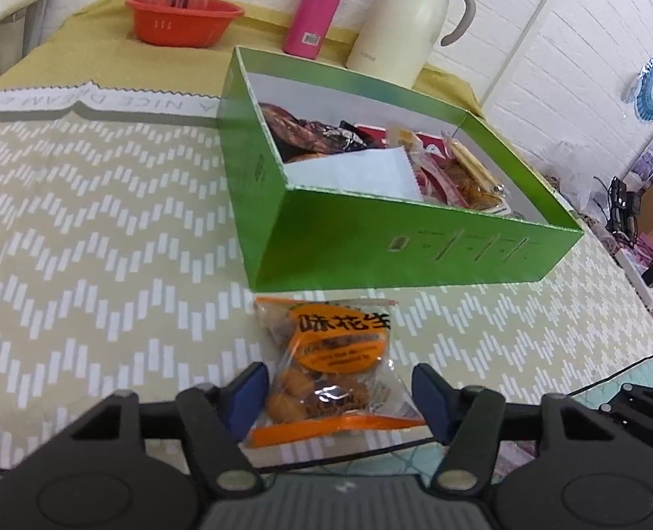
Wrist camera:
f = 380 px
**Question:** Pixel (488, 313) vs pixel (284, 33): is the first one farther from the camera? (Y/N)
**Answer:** N

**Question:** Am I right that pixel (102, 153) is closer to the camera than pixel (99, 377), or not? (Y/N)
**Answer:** N

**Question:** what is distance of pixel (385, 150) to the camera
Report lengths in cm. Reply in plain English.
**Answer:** It's about 23.9 centimeters away.

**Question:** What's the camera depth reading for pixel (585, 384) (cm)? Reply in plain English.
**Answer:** I'd estimate 24.2 centimeters.

